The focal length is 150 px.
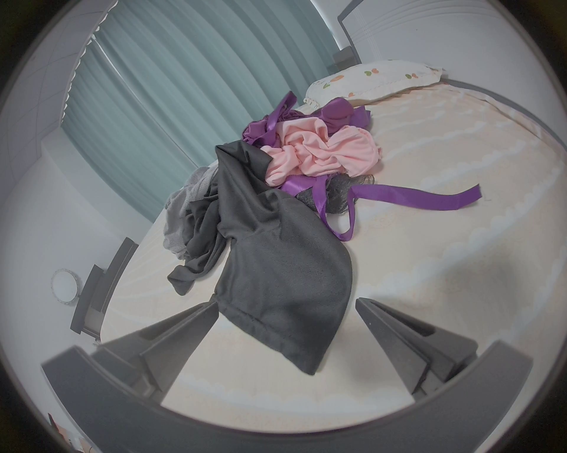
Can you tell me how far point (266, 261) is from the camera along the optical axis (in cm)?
16.4

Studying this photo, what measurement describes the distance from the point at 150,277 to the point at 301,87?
154.3cm

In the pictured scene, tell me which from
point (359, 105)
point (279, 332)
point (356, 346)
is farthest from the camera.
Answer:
point (359, 105)

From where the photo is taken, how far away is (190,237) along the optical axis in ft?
0.84

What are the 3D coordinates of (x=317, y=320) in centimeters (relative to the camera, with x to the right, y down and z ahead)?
(2.6, 7.2, 10.5)

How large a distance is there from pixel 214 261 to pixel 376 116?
43.9cm

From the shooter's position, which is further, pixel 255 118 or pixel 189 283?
pixel 255 118

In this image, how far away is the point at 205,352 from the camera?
136mm

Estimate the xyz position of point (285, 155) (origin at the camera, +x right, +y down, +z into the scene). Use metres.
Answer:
(0.003, -0.103, 0.208)

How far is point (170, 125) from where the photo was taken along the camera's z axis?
1.11m

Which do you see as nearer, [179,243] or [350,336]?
[350,336]

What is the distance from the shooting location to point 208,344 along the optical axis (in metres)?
0.14

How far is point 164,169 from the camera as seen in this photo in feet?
4.82

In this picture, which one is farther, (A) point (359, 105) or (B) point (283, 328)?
(A) point (359, 105)

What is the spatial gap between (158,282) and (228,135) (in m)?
1.38

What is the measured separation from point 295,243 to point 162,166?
2060mm

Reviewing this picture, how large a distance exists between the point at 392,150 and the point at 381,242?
6.08 inches

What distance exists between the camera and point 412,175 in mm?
138

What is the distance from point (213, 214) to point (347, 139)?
231 mm

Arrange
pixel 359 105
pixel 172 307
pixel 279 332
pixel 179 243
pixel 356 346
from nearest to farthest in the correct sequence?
pixel 356 346
pixel 279 332
pixel 172 307
pixel 179 243
pixel 359 105

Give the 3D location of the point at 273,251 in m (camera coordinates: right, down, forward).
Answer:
(-0.010, 0.027, 0.167)

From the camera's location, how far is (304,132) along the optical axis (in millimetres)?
195

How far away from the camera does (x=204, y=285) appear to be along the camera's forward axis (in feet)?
0.69
